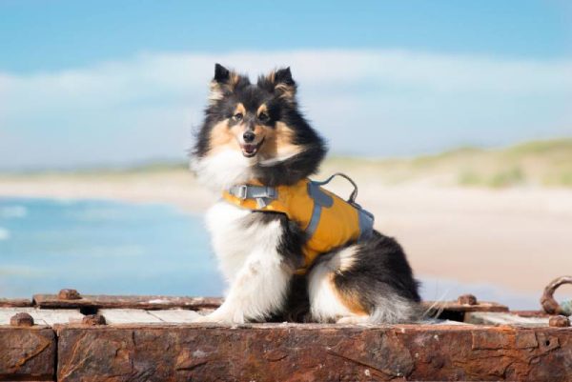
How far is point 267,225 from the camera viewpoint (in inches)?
177

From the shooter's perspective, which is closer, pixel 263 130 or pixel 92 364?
pixel 92 364

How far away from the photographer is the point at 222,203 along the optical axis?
4.74 m

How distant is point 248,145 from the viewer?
4.55m

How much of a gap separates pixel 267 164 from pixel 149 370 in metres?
1.27

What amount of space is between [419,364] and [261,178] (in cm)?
122

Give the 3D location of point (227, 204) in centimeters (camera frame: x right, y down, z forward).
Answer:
(-29, 7, 470)

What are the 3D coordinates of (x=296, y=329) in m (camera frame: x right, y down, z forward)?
(0.04, 0.56, 3.86)

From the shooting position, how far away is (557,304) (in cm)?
528

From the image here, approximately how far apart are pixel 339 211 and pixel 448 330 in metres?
0.95

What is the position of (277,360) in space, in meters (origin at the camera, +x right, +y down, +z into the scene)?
(-0.03, 0.68, 3.84)

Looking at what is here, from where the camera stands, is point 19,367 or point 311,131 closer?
point 19,367

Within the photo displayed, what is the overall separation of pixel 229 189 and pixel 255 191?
0.16 m

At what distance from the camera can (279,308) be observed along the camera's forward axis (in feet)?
15.2

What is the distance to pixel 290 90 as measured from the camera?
4.77 m

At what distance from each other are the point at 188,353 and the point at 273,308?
2.86 feet

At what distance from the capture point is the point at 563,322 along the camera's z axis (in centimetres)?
424

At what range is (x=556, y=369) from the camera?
4074 millimetres

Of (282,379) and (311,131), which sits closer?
(282,379)

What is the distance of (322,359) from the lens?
386 centimetres

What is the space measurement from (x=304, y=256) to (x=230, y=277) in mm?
385
